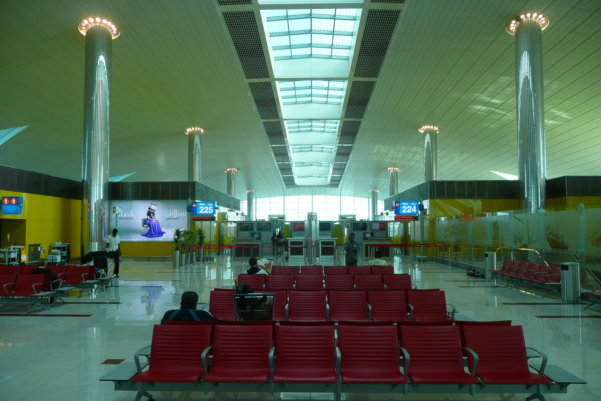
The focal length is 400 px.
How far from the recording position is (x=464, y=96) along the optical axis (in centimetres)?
1880

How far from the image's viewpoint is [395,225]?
29.3 meters

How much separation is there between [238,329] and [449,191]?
19800 millimetres

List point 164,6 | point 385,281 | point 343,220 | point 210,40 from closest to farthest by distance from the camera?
point 385,281, point 164,6, point 210,40, point 343,220

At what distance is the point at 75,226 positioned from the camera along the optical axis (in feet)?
62.0

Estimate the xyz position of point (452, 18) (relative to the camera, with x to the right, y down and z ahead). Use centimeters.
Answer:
(493, -588, 1302)

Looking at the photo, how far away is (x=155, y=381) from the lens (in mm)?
3494

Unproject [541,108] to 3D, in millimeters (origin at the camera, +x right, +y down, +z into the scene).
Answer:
(7820, -2985, 13023)

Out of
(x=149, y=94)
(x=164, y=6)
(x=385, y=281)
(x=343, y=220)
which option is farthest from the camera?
(x=343, y=220)

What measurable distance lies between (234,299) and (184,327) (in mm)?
1600

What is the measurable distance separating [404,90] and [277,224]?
33.3 ft

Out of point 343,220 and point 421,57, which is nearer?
point 421,57

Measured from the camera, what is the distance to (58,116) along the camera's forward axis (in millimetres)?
19500

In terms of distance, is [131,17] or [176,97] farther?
[176,97]

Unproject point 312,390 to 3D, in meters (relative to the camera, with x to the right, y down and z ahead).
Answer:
(0.10, 1.65, 3.50)

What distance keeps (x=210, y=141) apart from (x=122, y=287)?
17.3 meters

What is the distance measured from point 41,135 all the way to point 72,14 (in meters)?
11.9

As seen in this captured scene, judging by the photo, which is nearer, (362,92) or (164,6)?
(164,6)

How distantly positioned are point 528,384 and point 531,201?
11439 mm

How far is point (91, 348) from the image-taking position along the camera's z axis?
554 centimetres

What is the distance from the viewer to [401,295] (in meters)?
5.85

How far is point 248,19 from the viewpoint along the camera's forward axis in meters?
13.8

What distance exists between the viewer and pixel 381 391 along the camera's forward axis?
137 inches
